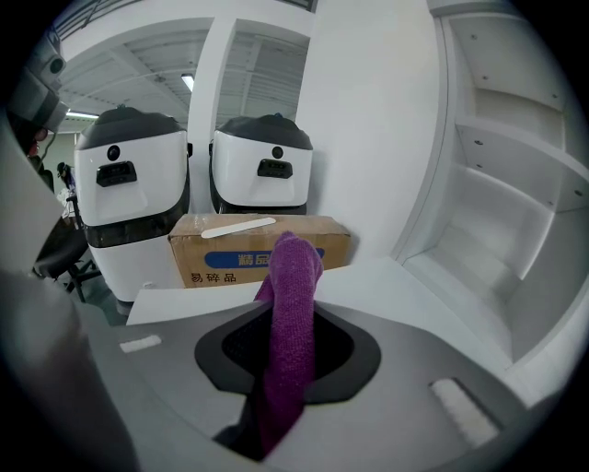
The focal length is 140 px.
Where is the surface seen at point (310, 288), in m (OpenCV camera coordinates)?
(0.011, 0.037, 0.086)

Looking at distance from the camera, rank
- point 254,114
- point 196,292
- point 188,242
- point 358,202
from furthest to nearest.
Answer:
1. point 254,114
2. point 358,202
3. point 188,242
4. point 196,292

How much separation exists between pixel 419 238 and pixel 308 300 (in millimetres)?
226

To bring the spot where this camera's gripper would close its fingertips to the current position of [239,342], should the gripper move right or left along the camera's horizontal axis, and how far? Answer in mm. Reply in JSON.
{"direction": "left", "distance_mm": 22}

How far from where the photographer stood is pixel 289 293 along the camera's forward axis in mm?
81

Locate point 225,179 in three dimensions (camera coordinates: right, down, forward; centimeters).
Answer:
(-29.5, -22.9, 56.1)

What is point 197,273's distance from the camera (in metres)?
0.38

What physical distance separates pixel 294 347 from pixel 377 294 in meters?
0.13

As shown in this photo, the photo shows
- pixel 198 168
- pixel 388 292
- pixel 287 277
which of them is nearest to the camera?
pixel 287 277

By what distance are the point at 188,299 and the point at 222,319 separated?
6.8cm

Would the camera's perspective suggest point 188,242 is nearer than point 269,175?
Yes

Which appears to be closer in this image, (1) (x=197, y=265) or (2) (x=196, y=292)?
(2) (x=196, y=292)

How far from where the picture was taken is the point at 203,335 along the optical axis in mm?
52

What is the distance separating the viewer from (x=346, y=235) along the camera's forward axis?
1.670 feet

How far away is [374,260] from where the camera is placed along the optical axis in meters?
0.21

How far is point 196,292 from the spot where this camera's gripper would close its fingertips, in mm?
86

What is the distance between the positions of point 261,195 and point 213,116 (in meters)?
1.01

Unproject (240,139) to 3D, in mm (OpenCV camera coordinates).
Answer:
(-212, -372, 489)

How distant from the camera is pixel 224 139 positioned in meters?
0.50

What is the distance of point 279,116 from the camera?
510 millimetres

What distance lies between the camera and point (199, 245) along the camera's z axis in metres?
0.34

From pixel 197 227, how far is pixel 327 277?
0.38 m

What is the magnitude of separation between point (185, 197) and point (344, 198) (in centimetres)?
76.1

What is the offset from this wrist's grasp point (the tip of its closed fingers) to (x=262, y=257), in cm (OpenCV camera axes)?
(-8.6, 2.8, 31.4)

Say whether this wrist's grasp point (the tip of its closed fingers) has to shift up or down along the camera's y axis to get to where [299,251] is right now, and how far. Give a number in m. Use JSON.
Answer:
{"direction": "up", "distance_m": 0.039}

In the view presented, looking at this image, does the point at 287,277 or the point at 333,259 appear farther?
the point at 333,259

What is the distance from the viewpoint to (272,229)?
16.93 inches
